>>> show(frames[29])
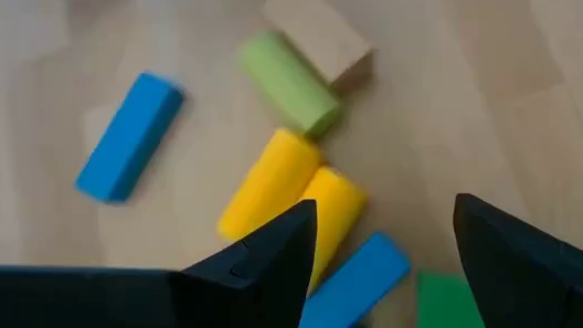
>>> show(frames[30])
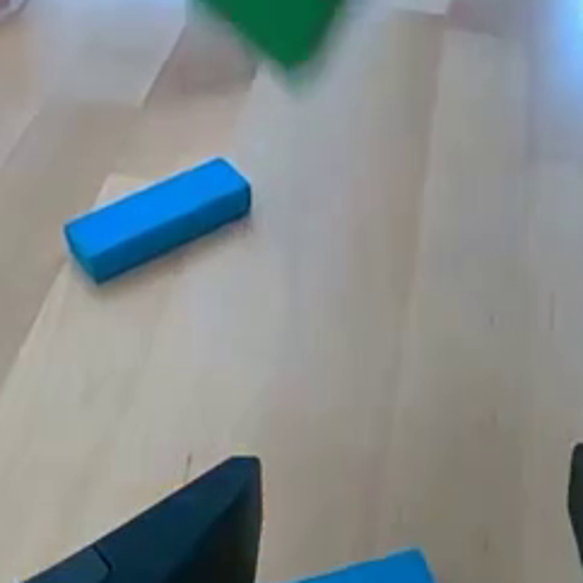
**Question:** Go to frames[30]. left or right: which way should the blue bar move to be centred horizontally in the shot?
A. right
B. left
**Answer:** A. right

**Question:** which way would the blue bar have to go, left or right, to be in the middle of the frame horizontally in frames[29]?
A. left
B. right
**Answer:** B. right

